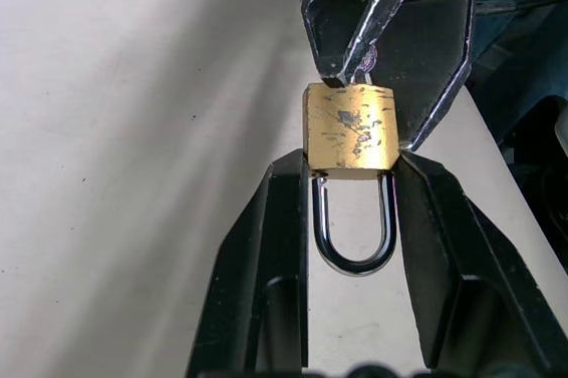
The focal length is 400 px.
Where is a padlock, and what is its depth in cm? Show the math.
Pixel: (349, 121)
Edge pixels: (350, 85), (350, 274)
Span in the image = 274 − 85 = 189 px
Actual span ≈ 4.2 cm
Distance = focal length × actual span ÷ span in the image = 400 × 4.2 ÷ 189 = 8.9 cm
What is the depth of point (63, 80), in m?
0.171
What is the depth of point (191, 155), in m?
0.177
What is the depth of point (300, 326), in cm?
6.5
